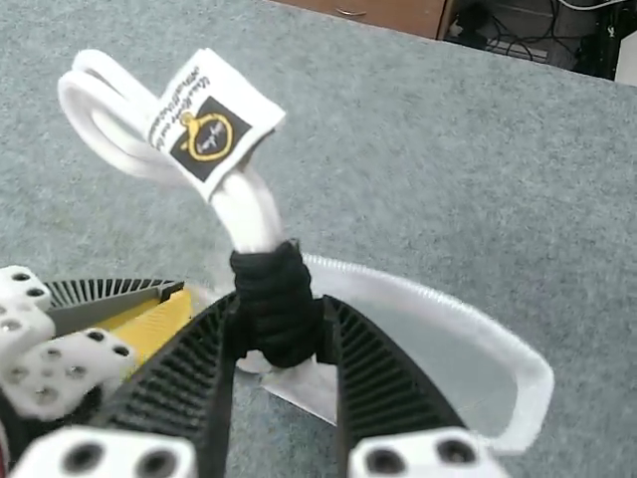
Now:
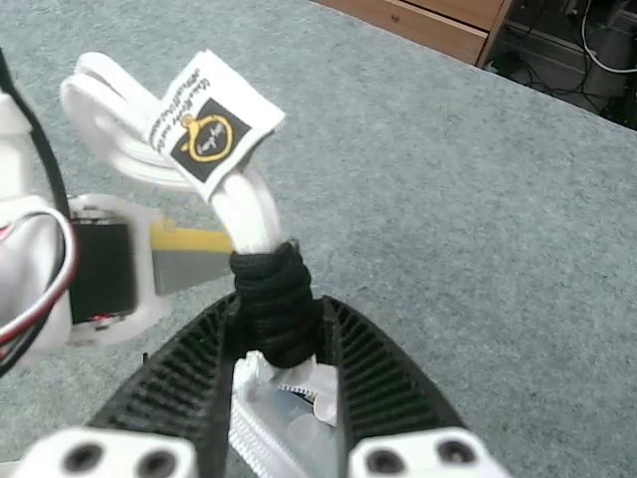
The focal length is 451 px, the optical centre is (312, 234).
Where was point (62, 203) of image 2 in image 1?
moved
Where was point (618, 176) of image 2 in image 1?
[592, 131]
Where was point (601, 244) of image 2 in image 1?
[584, 206]
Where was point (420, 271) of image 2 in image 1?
[397, 267]
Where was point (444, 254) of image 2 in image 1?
[420, 245]
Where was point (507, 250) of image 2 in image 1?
[486, 230]
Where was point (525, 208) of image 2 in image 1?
[498, 182]
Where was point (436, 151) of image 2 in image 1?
[398, 136]
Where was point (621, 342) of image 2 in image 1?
[619, 308]
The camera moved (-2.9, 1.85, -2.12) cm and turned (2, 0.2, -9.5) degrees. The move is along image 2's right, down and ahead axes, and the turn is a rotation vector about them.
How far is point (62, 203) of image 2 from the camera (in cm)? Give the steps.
In image 1: it moved, so can't triangulate
Depth: about 14.2 cm
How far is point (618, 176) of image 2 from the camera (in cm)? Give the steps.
In image 1: (592, 131)
Lens distortion: small
Without the rotation = (592, 131) rotated by (-2, -0.2, 9.5) degrees = (600, 195)
Shift in y = 195 - 176 = 19 px
Pixels from centre = 195 - 234 = -39 px
Depth = (focal length * move down - pixels from centre * move ahead) / shift = (451 * 1.85 - (-39) * (-2.12)) / 19 = (834.35 - 82.68) / 19 = 751.67 / 19 = 39.6 cm
